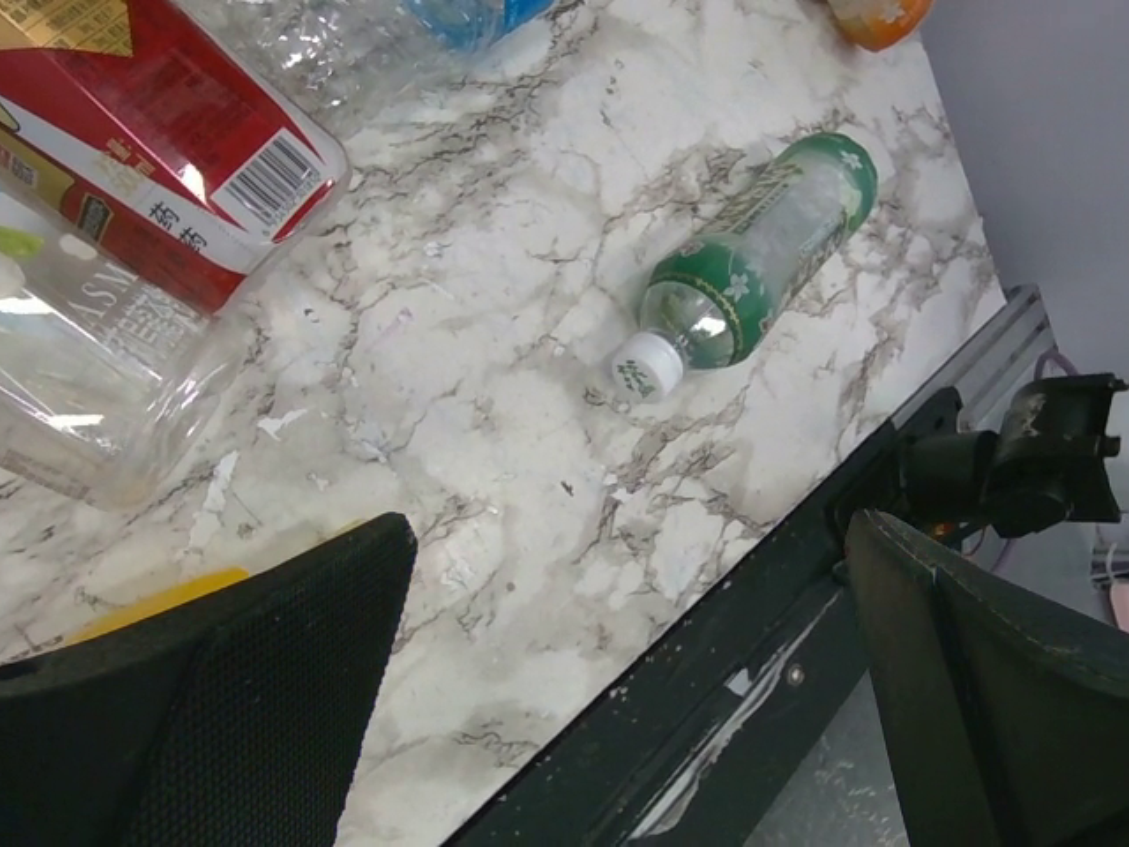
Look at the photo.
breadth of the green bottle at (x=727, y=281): 54mm
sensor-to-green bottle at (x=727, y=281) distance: 359mm
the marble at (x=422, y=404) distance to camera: 317mm
